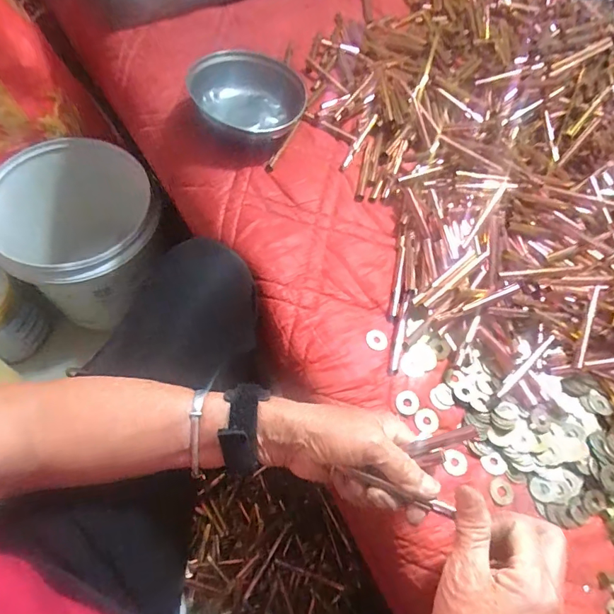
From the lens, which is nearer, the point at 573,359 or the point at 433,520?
the point at 433,520

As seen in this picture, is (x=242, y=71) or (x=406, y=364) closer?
(x=406, y=364)

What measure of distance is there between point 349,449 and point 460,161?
37.5 centimetres

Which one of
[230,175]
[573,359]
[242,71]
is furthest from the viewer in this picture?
[242,71]

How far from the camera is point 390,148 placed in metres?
0.559

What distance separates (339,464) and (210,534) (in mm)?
429

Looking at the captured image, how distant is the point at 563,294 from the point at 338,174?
0.286m

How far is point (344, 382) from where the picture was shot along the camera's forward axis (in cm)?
42.6

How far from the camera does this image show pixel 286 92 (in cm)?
58.8

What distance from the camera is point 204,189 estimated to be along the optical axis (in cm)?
53.0

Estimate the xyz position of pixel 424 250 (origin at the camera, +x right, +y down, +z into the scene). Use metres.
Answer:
(0.129, -0.063, 0.492)

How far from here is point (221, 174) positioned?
53.2 centimetres

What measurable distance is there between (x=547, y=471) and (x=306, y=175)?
399mm

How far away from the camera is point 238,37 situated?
707 millimetres

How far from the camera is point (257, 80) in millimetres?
590

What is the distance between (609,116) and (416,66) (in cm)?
25.6

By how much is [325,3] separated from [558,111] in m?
0.403

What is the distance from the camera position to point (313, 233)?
511 millimetres

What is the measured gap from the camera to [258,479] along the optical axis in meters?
0.689

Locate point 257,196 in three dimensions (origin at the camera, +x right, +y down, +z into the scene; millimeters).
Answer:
(-59, -130, 517)

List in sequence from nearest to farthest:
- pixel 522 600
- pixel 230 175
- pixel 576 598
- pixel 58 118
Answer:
1. pixel 522 600
2. pixel 576 598
3. pixel 230 175
4. pixel 58 118

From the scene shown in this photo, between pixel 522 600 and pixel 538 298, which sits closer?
pixel 522 600

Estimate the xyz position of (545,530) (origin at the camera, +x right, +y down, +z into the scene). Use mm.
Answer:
(164, 154, 310)
